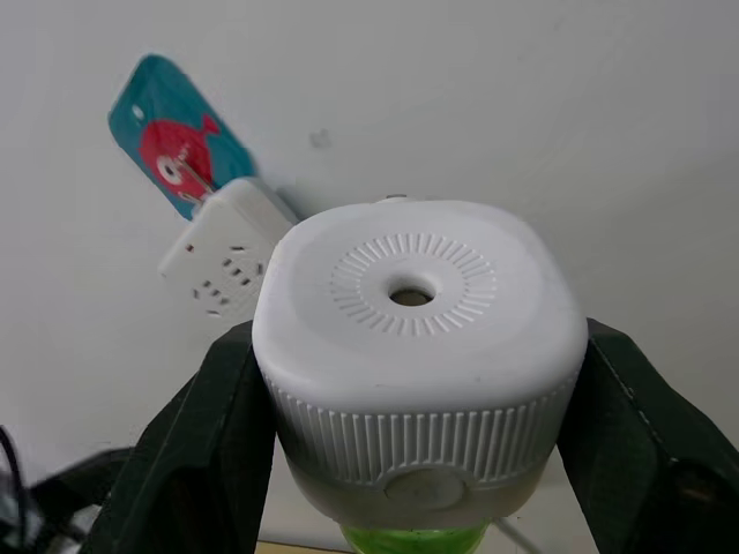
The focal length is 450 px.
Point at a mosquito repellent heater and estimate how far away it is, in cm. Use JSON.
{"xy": [422, 335], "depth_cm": 7.1}
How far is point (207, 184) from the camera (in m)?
0.235
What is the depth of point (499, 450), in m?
0.070
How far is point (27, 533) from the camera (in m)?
0.224
